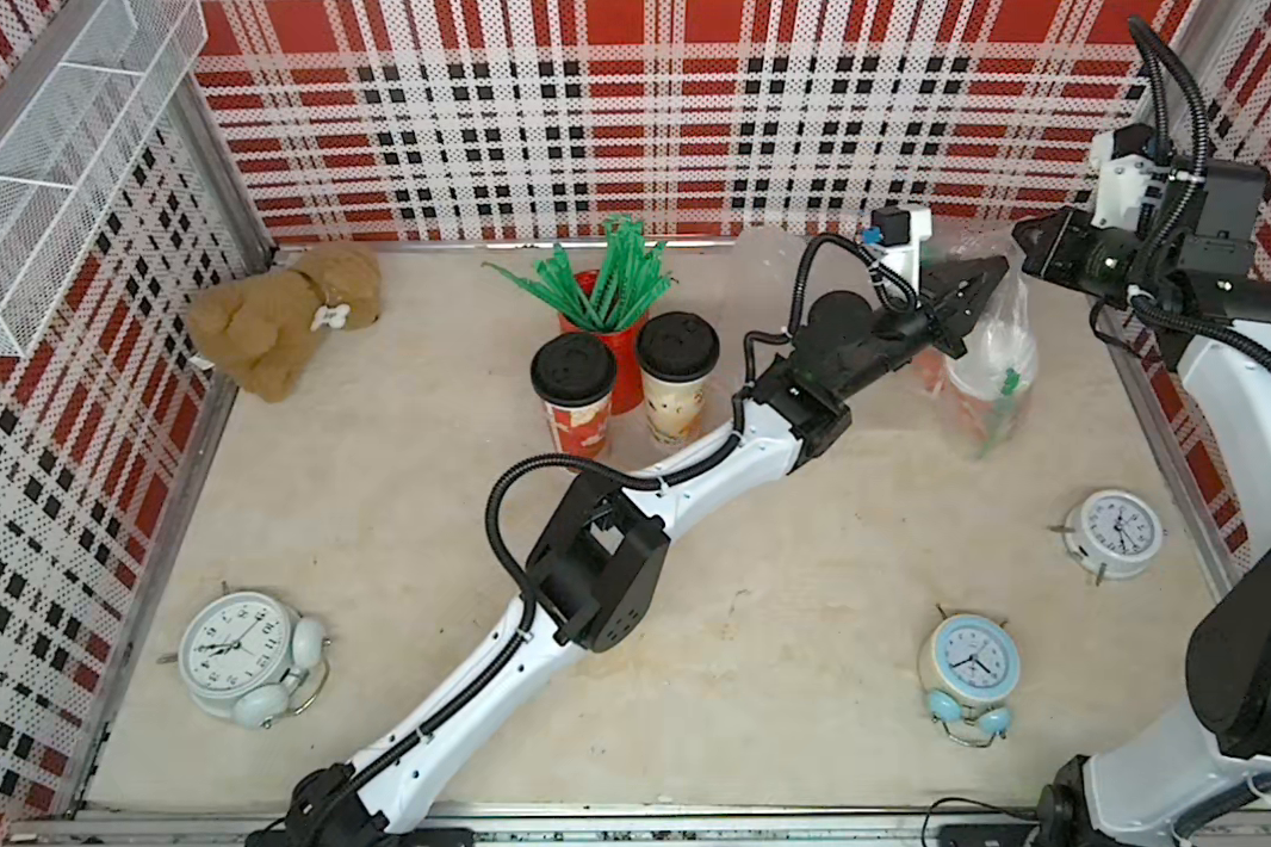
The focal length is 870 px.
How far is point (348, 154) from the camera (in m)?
1.151
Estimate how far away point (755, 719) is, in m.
0.841
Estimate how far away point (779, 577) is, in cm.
92.7
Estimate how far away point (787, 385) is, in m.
0.819
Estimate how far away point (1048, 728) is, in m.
0.827
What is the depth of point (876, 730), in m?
0.827
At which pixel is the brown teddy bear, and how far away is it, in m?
(264, 329), 0.993 m
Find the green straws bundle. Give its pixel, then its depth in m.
(633, 272), 0.974 m
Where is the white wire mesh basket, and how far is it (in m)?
(2, 259), 0.709 m
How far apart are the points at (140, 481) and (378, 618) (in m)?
0.332
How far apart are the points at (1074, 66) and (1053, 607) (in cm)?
63.5
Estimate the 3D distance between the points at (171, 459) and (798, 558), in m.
0.750
